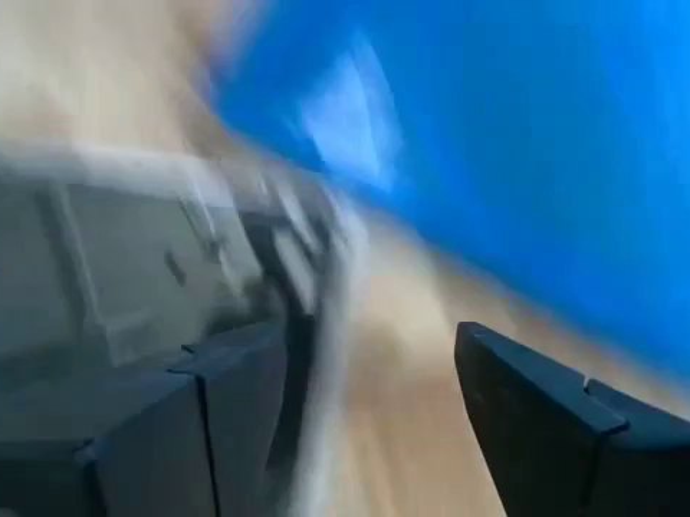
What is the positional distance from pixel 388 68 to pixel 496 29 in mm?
31

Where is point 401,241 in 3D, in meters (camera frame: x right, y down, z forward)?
(0.016, -0.005, 0.133)

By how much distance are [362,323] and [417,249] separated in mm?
26

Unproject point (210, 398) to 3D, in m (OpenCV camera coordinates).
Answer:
(-0.019, 0.020, 0.065)

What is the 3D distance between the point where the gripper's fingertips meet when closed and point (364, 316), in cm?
2.4

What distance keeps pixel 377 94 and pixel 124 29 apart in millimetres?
83

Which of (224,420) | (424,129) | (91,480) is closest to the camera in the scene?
(91,480)

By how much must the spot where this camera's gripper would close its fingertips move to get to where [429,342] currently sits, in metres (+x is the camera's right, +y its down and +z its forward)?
(0.016, 0.004, 0.021)

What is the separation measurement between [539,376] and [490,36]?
9.8cm

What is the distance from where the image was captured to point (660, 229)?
0.403 ft

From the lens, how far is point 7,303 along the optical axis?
14.2 centimetres

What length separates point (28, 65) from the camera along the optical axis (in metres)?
0.147

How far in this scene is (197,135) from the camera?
0.141 m

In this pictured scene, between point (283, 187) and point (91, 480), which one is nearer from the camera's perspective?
point (91, 480)

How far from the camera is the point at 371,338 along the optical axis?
0.132 m

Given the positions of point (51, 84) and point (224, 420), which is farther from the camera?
point (51, 84)

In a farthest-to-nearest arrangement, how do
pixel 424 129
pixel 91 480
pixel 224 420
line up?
pixel 424 129 → pixel 224 420 → pixel 91 480

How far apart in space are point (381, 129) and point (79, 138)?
0.094m

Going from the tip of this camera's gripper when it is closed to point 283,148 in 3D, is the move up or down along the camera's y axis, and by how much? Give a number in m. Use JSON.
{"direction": "up", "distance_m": 0.051}

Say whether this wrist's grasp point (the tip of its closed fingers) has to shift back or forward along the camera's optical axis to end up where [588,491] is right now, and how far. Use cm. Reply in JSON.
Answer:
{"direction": "back", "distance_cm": 4.9}

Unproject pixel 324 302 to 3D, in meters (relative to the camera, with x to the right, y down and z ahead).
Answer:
(-0.006, 0.013, 0.134)

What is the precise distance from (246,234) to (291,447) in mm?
62

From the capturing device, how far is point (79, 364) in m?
0.139

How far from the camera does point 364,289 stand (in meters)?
0.133

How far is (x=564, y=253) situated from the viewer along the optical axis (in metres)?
0.125

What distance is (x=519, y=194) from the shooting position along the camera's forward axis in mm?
127

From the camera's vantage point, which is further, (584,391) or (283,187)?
(283,187)
